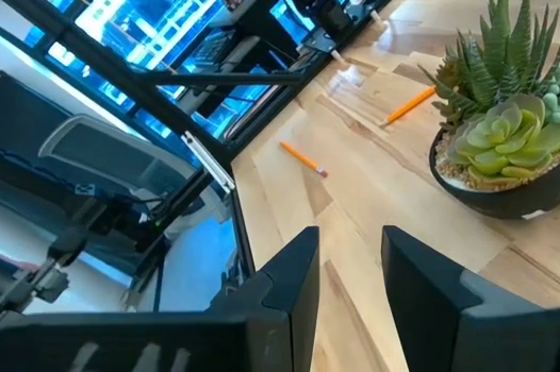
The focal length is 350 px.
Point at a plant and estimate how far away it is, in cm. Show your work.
Pixel: (505, 147)
Opposite edges: (473, 177), (544, 104)
Apparent span = √((544 − 473)² + (177 − 104)²) = 102 px
Real span ≈ 5.9 cm
Distance = focal length × real span / apparent span = 350 × 5.9 / 102 = 20.2 cm
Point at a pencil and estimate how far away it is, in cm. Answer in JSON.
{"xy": [285, 145], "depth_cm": 59.1}
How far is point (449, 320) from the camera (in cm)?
6.3
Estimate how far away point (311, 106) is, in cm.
63.0
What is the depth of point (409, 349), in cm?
8.3
